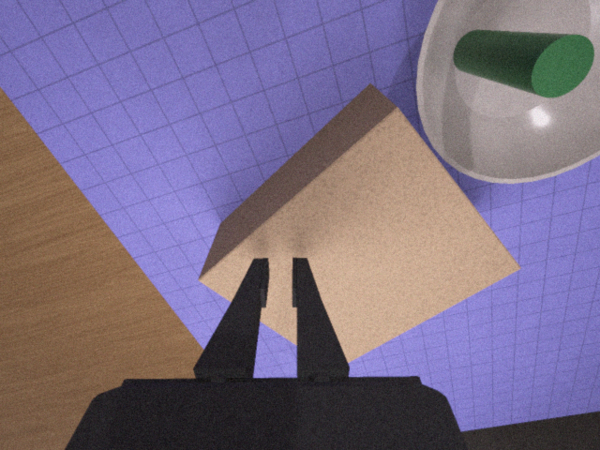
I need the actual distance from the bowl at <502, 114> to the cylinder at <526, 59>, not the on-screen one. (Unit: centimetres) 8.8
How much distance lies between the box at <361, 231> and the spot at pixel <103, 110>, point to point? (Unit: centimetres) 17.8
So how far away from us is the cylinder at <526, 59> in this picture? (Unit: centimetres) 12.3
